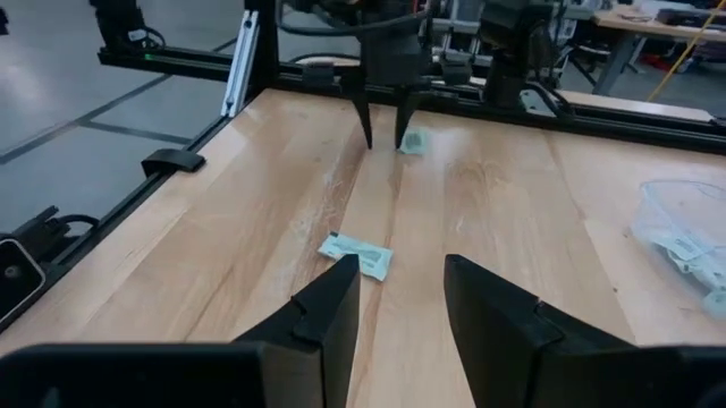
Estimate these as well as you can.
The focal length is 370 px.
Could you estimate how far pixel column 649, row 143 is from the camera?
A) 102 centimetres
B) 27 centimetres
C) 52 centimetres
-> C)
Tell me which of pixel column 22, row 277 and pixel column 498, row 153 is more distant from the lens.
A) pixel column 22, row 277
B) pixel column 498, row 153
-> B)
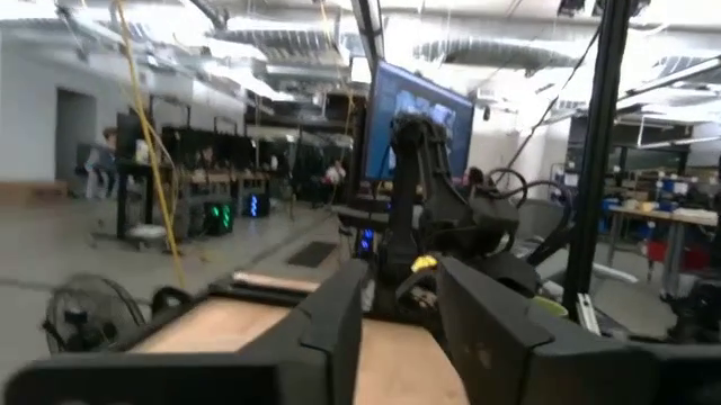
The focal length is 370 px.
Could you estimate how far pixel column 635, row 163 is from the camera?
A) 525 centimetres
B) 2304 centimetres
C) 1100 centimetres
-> A)
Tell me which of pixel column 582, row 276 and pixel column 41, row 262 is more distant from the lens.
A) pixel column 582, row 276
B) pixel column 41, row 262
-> B)
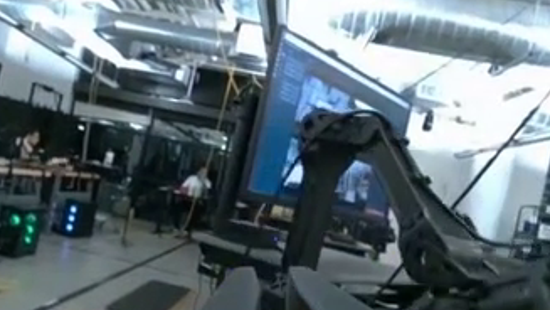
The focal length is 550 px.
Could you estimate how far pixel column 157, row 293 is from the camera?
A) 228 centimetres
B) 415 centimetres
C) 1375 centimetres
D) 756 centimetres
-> B)
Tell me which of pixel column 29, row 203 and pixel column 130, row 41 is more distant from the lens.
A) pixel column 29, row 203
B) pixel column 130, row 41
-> B)
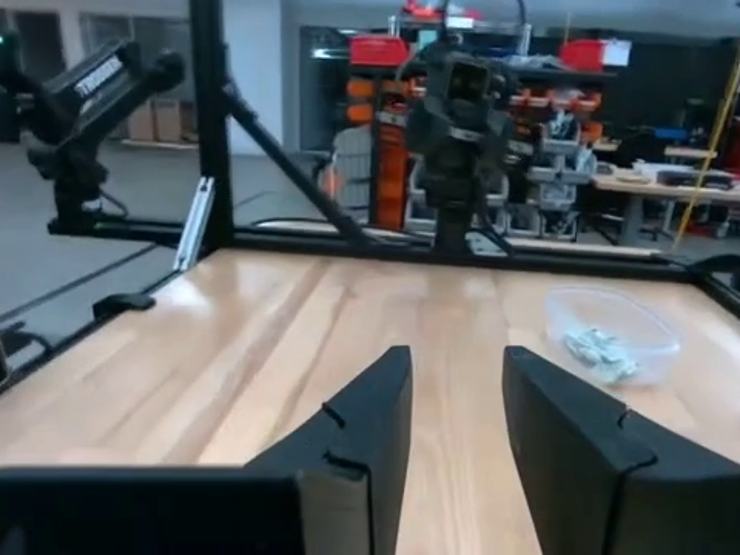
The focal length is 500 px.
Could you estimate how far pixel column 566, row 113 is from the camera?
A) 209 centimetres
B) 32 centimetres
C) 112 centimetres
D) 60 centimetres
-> A)
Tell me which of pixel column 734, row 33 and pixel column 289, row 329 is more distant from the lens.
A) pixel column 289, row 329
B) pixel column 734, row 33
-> B)
